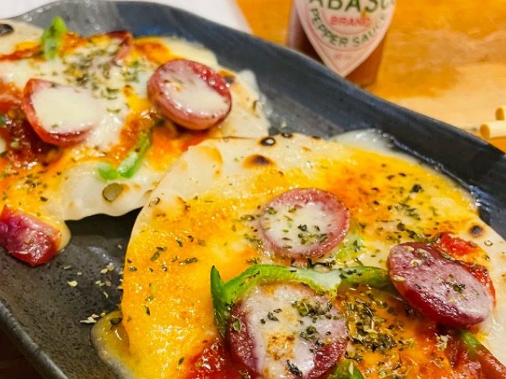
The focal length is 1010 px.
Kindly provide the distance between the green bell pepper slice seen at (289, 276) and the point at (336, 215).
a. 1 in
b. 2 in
a. 1 in
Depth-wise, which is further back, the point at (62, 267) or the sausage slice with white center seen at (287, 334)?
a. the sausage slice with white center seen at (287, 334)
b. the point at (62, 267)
b. the point at (62, 267)
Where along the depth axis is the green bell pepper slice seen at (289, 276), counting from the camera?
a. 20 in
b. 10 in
b. 10 in
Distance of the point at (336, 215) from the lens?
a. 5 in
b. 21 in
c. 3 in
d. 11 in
d. 11 in
